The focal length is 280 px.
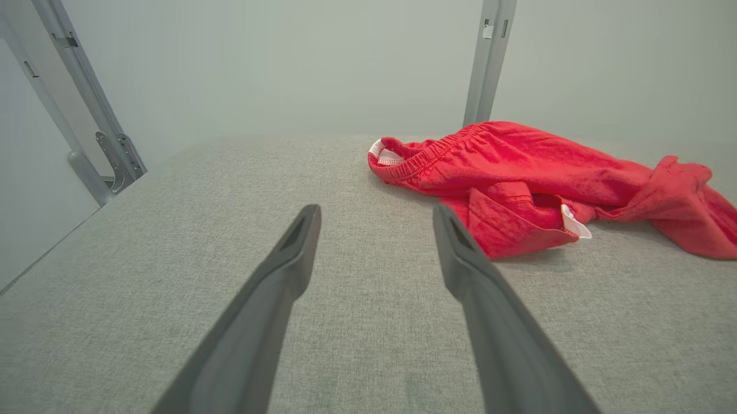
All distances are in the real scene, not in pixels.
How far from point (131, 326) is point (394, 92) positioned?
59.4cm

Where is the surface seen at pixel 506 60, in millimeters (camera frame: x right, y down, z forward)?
(289, -293, 587)

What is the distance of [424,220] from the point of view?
9.87 inches

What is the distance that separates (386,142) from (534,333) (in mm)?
265

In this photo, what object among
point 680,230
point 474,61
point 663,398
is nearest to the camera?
point 663,398

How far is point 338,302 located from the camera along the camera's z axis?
0.191m

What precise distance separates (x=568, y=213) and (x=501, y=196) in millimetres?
49

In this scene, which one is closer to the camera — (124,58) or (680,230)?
(680,230)

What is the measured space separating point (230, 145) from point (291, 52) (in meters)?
0.304

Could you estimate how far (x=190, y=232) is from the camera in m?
0.249

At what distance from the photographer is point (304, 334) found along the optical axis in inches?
6.92

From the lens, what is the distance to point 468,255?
0.277 feet

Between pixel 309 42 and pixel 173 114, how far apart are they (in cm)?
38.3

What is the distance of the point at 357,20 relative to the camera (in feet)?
1.798

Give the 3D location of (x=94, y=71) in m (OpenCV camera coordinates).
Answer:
(-0.630, -0.296, 0.613)

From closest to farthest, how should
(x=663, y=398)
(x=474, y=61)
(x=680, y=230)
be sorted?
(x=663, y=398) → (x=680, y=230) → (x=474, y=61)

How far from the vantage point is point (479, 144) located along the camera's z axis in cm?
26.5

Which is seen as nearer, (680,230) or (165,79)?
(680,230)

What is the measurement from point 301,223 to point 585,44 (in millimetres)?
732

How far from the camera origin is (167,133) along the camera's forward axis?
70.1 centimetres

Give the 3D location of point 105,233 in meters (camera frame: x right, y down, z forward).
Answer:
(-0.245, 0.031, 0.254)

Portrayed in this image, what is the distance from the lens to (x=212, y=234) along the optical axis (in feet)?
0.808
